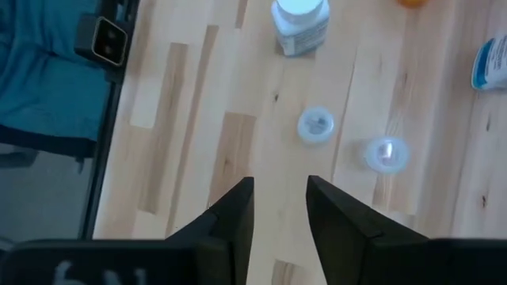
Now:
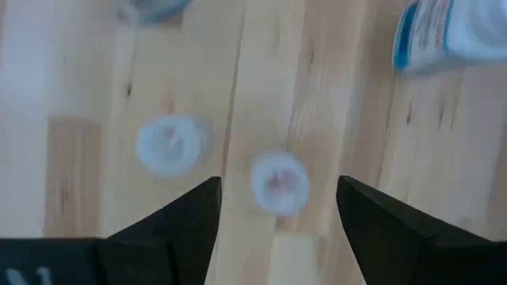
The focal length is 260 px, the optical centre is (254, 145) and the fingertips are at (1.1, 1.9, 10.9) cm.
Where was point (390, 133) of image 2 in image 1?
[471, 137]
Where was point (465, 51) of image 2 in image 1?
out of view
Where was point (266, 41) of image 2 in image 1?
[372, 68]
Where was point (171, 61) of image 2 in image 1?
[305, 80]
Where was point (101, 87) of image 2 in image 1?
[258, 95]
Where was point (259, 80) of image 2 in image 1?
[365, 94]
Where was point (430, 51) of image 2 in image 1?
[505, 71]
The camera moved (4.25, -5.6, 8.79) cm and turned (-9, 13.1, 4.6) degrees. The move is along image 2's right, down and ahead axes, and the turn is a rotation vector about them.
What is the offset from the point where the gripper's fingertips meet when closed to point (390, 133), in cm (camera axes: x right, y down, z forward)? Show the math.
Same point in image 1: (471, 137)
Lens distortion: small
Without the rotation = (471, 137) rotated by (9, -13.1, -4.6) degrees = (386, 86)
Disparity in y = 86 - 133 = -47 px
Pixels from centre = 86 - 145 = -59 px
Depth = (focal length · move down - pixels from centre · move ahead) / disparity = (260 · (-5.6) - (-59) · 8.79) / (-47) = (-1456 - (-518.61)) / (-47) = -937.39 / (-47) = 19.9 cm
Right of the camera = (x - centre x) · depth / focal length = (390 - 254) · 19.9 / 260 = 10.4 cm
Down from the camera = (y - centre y) · depth / focal length = (133 - 145) · 19.9 / 260 = -0.9 cm
From the fingertips = (right, down, depth) - fingertips = (10.4, -0.9, 19.9) - (1.1, 1.9, 10.9) = (9.3, -2.8, 9.0) cm
Between the fingers? no
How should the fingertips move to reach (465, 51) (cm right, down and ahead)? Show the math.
Same point in image 1: out of view, so can't triangulate
Estimated depth ≈ 14.2 cm
Right of the camera ≈ 11.7 cm
Down from the camera ≈ -5.2 cm
From the fingertips = (right, down, depth) - fingertips = (11.7, -5.2, 14.2) - (1.1, 1.9, 10.9) = (10.6, -7.1, 3.3) cm
Between the fingers? no
